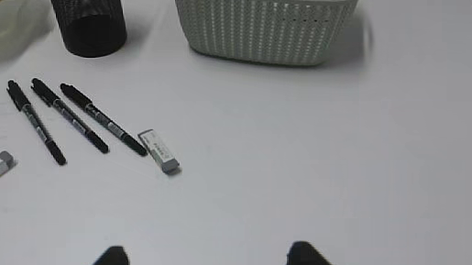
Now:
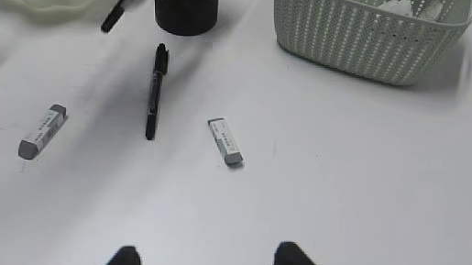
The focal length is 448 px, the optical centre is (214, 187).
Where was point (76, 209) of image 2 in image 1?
[21, 249]
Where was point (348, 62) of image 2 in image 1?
[260, 53]
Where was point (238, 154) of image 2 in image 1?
[174, 160]
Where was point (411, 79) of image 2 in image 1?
[319, 57]
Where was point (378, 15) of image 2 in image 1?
[275, 3]
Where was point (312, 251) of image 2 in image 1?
[261, 237]
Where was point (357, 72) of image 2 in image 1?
[270, 61]
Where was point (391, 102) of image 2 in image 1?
[307, 82]
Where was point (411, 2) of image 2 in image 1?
out of view
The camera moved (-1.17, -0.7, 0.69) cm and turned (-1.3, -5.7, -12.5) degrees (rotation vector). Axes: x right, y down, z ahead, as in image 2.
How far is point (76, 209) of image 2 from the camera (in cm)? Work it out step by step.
In image 1: (21, 249)
Lens distortion: small
Corrected for the turn = (21, 249) rotated by (1.3, 5.7, 12.5) degrees = (65, 200)
Shift in x = 65 − 76 = -11 px
Pixels from centre = 65 − 214 = -149 px
Depth = (focal length × move right − pixels from centre × move ahead) ÷ shift = (448 × (-1.17) − (-149) × 0.69) ÷ (-11) = (-524.16 − (-102.81)) ÷ (-11) = -421.35 ÷ (-11) = 38.3 cm
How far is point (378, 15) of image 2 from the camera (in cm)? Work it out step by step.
In image 1: (275, 3)
Lens distortion: small
Corrected for the turn = (275, 3) rotated by (1.3, 5.7, 12.5) degrees = (363, 10)
Shift in x = 363 − 378 = -15 px
Pixels from centre = 363 − 214 = 149 px
Depth = (focal length × move right − pixels from centre × move ahead) ÷ shift = (448 × (-1.17) − 149 × 0.69) ÷ (-15) = (-524.16 − 102.81) ÷ (-15) = -626.97 ÷ (-15) = 41.8 cm
